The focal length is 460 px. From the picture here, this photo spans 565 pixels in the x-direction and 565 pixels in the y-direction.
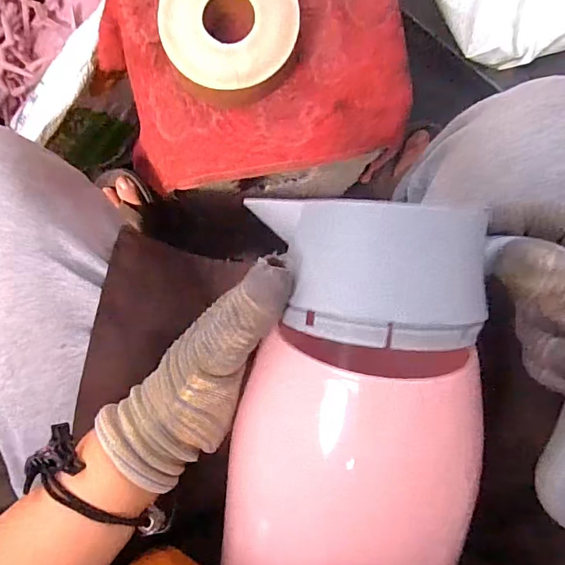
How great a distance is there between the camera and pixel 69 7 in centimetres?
51.2

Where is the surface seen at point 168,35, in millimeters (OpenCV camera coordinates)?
(-82, -174, 334)

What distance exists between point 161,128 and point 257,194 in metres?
0.160

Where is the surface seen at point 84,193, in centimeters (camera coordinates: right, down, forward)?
(-14.1, -6.2, 32.4)

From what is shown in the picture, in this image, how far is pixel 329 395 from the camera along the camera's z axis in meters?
0.224

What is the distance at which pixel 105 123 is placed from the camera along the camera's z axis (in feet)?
1.834

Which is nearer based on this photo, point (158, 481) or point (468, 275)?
point (468, 275)

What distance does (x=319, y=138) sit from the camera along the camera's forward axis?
37.3 cm

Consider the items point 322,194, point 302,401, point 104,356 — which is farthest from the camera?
point 322,194

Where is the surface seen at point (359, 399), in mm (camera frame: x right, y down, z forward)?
(36, 56, 218)

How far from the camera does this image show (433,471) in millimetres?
221

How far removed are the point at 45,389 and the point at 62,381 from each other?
0.037 ft

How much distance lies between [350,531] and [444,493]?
5.1 cm

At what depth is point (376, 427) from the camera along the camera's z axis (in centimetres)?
22.0

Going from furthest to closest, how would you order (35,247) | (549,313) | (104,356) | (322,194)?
(322,194)
(104,356)
(35,247)
(549,313)

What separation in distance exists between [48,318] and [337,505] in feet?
0.671

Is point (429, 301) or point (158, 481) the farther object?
point (158, 481)

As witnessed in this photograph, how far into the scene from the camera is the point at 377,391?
0.216 m

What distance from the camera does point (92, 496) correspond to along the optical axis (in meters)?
0.223

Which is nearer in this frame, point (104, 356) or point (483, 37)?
point (104, 356)

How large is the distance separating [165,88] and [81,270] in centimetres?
16.4

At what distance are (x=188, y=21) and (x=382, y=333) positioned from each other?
0.903 ft

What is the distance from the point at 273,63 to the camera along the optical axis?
0.338m
